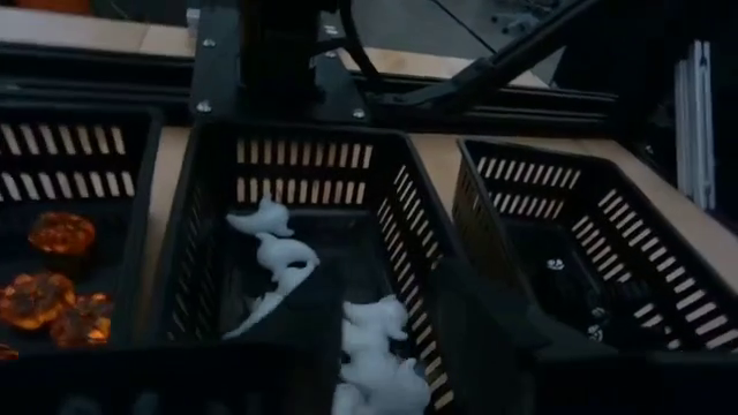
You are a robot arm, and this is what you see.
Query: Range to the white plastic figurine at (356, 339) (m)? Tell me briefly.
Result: The depth is 0.16 meters.
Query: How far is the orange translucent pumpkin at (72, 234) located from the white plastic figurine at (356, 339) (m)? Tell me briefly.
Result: Around 0.14 meters.
